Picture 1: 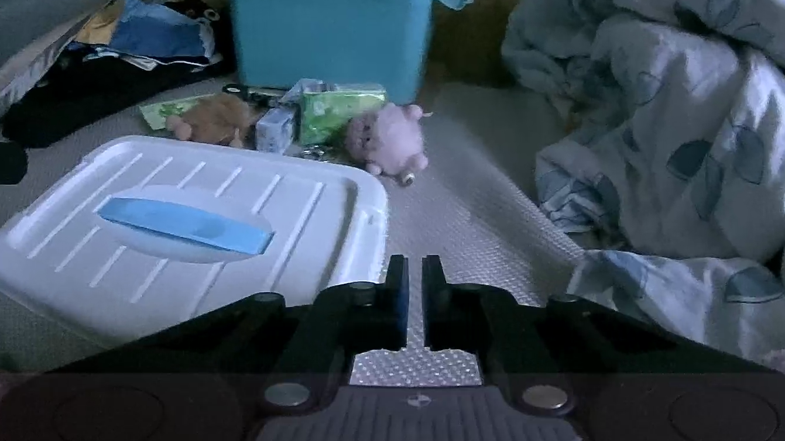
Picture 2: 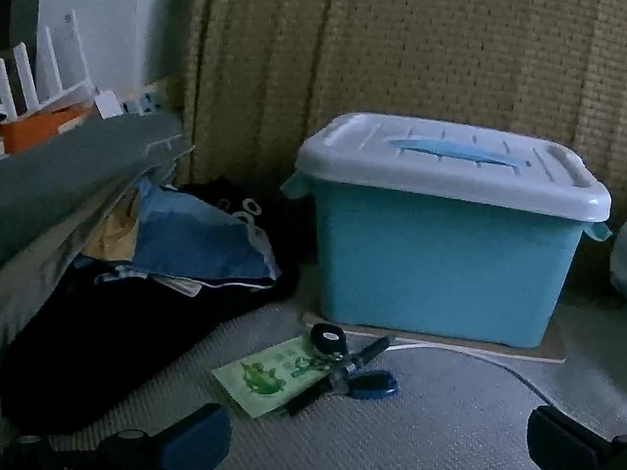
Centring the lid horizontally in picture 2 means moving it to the left.
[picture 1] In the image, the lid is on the left.
